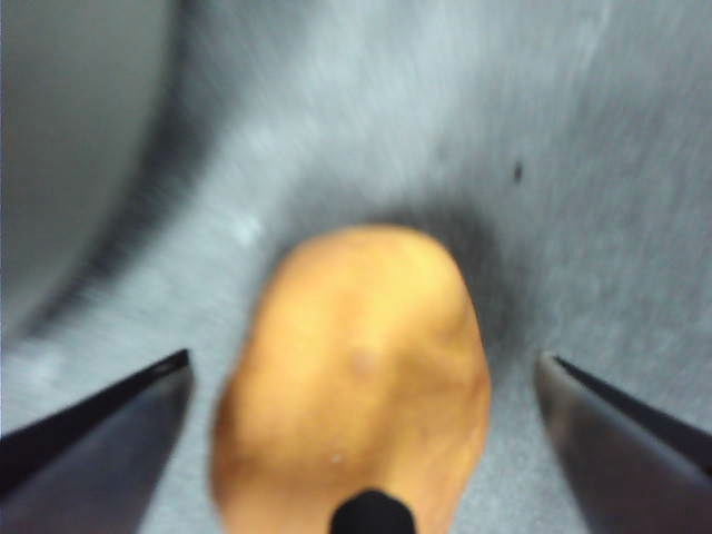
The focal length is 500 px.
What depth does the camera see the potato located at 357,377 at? 99mm, roughly.
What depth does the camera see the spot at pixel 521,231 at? 156mm, roughly.
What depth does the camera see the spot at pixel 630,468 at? 94mm, roughly.
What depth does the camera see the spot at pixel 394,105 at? 164mm, roughly.
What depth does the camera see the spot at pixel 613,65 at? 157mm, roughly.
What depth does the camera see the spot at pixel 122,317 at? 168mm, roughly.
